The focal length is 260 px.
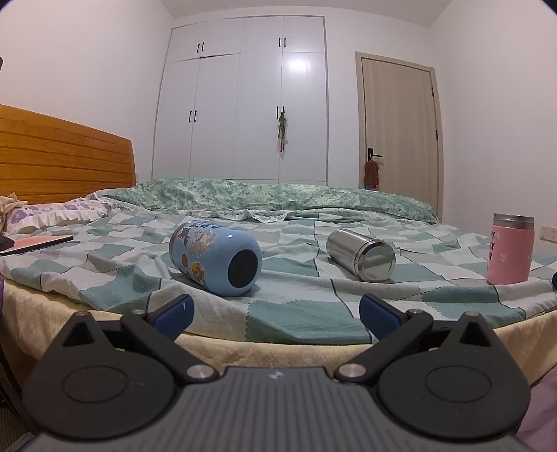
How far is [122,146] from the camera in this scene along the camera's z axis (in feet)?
5.803

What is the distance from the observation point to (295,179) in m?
2.352

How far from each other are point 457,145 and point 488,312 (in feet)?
8.169

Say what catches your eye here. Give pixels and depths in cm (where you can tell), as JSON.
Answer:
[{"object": "checked bedspread", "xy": [296, 313], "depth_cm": 24.0}, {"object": "light blue cartoon-print cup", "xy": [216, 257], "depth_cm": 28.0}, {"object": "steel cup", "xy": [362, 254], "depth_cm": 35.0}, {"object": "folded green quilt", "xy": [272, 196], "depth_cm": 123.8}, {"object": "wooden headboard", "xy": [63, 163], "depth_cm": 111.4}, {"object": "pink cup", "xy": [510, 249]}]

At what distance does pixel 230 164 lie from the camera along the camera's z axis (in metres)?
2.366

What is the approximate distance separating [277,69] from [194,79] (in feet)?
2.819

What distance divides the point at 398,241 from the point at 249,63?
238.3 centimetres

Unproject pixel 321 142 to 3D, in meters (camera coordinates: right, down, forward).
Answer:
(0.384, -0.834, 2.294)

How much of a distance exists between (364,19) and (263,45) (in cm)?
120.7

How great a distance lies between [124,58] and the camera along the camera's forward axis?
156.8 cm

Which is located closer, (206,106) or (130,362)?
(130,362)

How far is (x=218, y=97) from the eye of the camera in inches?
89.81

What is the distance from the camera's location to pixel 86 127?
1307 mm

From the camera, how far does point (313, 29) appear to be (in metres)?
2.123

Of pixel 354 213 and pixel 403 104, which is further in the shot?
pixel 403 104

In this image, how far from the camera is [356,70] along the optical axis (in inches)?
85.55

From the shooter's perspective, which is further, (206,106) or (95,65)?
(206,106)

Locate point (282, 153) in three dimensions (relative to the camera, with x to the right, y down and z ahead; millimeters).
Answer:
(23, -730, 2326)
